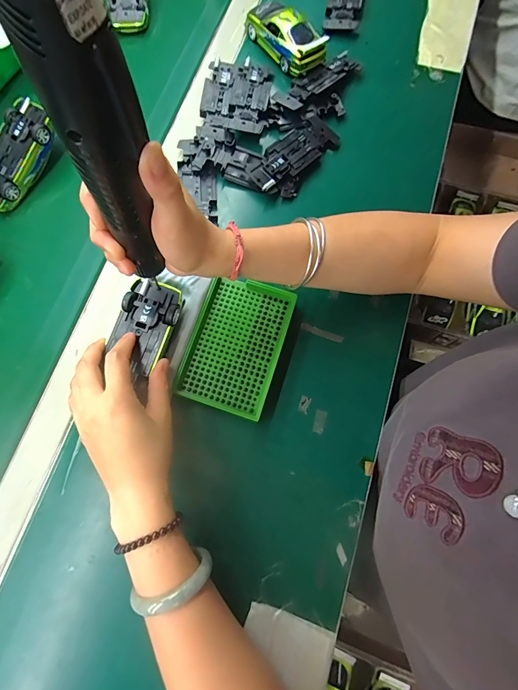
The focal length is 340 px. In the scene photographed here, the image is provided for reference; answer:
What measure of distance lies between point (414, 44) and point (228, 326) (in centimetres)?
48.6

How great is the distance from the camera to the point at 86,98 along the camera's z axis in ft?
0.47

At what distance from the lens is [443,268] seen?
0.31 metres

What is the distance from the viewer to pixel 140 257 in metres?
0.25

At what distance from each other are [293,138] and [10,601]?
1.848 feet

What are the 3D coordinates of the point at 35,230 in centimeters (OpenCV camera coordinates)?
(-27.4, -14.0, 40.1)

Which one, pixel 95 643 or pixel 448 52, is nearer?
pixel 95 643

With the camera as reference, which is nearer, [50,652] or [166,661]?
[166,661]

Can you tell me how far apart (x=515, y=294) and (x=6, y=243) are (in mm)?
520

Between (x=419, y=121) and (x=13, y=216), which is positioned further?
(x=419, y=121)

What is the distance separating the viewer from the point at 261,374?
35.1 centimetres

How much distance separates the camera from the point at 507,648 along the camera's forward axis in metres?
0.17

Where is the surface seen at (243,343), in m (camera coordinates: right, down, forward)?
(-0.018, -0.001, 0.359)

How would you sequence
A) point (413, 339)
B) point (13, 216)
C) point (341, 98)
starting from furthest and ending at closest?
point (413, 339)
point (341, 98)
point (13, 216)

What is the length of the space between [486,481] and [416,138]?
0.45 m

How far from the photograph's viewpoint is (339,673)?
0.47 m

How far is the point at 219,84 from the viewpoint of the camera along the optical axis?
0.44 metres

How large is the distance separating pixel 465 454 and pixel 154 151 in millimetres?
257

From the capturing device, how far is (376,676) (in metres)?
0.47

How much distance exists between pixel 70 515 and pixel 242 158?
0.44m

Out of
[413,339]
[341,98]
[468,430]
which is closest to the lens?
[468,430]

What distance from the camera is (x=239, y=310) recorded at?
368 millimetres

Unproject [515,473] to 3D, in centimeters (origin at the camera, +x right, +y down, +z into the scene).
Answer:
(14.9, 7.5, 21.2)
